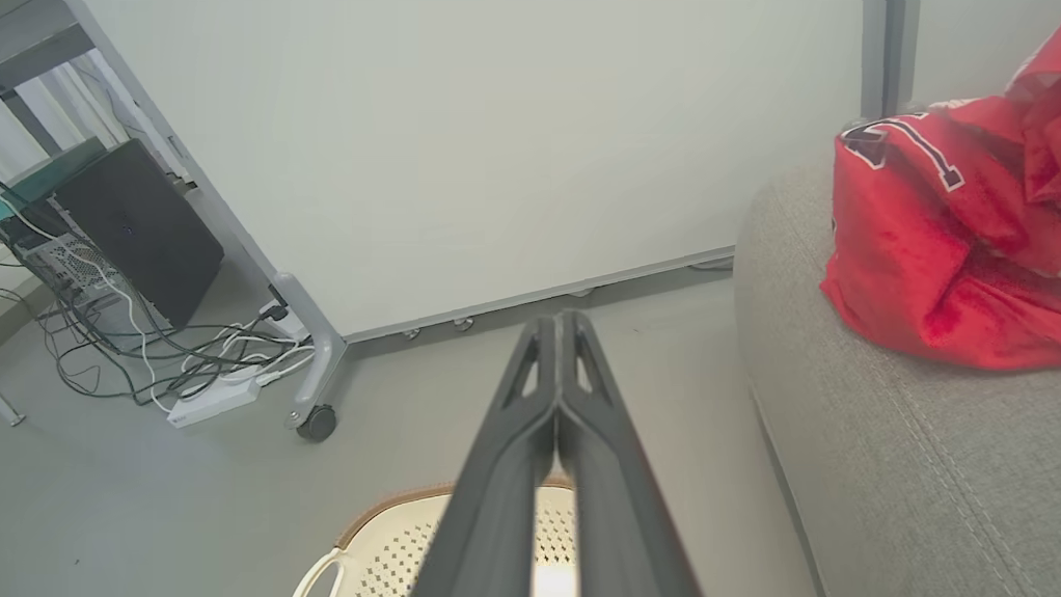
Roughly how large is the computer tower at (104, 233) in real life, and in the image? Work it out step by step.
Actual span ~ 46.1 cm
Edges: (63, 181), (178, 326)
Span in the image = sqrt((178 - 63)**2 + (326 - 181)**2) = 185 px
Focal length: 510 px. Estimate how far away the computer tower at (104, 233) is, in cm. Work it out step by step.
Depth = focal length * actual span / span in the image = 510 * 46.1 / 185 = 127.1 cm
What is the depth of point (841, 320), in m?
0.325
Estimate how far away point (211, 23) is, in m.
0.660
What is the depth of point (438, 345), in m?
1.016
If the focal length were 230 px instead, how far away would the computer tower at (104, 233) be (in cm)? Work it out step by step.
Depth = focal length * actual span / span in the image = 230 * 46.1 / 185 = 57.3 cm
